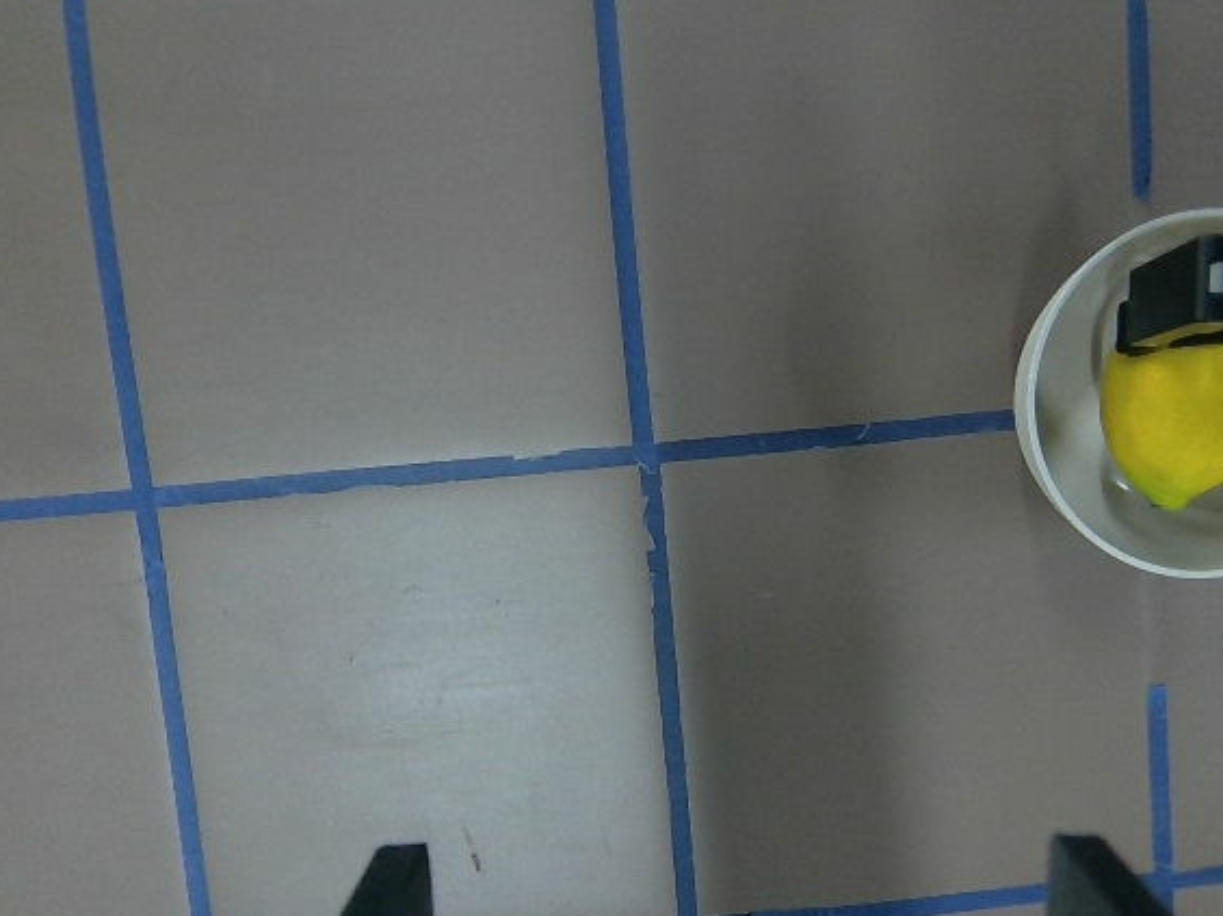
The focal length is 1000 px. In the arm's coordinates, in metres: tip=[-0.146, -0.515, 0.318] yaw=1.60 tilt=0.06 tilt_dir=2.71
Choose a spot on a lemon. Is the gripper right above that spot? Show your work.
Lemon: pixel (1185, 410)
Spot straight below the gripper: (669, 578)
Error right in the image ≈ 0.214 m
Error up in the image ≈ 0.076 m
Image right, in the arm's axes = (cos(yaw), sin(yaw)) = (cos(1.60), sin(1.60)) = (-0.029, 1.000)
Image up, in the arm's axes = (-sin(yaw), cos(yaw)) = (-1.000, -0.029)
Move = error right × image right + error up × image up = 0.214 × (-0.029, 1.000) + 0.076 × (-1.000, -0.029) = (-0.082, 0.212) m
Target = tip + move = (-0.146, -0.515) + (-0.082, 0.212) = (-0.228, -0.303) m
Distance to move = √((-0.082)² + 0.212²) = 0.227 m
Lined up (within 0.02 m)? 0.227 ≥ 0.02, so no
